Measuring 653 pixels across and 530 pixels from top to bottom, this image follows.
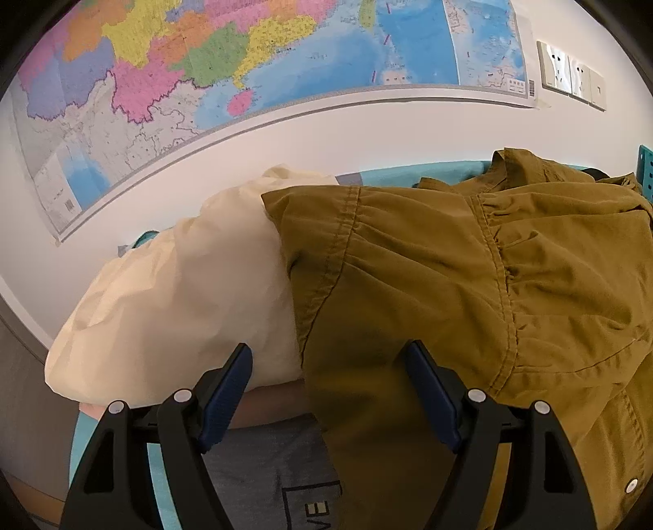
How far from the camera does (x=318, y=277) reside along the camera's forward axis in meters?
0.131

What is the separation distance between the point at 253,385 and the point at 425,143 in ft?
1.104

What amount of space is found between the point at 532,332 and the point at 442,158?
27.7 cm

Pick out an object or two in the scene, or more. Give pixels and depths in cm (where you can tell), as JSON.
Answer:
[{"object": "cream garment", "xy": [176, 294], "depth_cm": 15.9}, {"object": "wall map", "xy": [204, 61]}, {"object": "olive-brown garment", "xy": [469, 285], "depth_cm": 12.5}, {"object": "grey printed shirt", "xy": [286, 481], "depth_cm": 11.9}]

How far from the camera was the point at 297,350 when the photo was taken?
13.0 cm

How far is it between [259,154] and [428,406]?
32.0 cm

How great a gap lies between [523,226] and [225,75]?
1.116 ft

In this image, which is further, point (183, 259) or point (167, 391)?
point (183, 259)

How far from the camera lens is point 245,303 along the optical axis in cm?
13.8

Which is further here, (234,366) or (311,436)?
(311,436)

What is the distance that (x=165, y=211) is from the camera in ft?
1.067

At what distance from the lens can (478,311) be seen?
0.385 feet

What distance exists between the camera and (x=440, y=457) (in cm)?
8.2

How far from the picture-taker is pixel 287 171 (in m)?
0.247

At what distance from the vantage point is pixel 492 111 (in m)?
0.240

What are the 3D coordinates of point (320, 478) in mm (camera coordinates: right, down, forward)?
(-4, 123, 119)

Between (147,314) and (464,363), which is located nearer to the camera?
(464,363)

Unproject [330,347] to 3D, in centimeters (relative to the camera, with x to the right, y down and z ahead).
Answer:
(0.2, 3.3, 11.6)
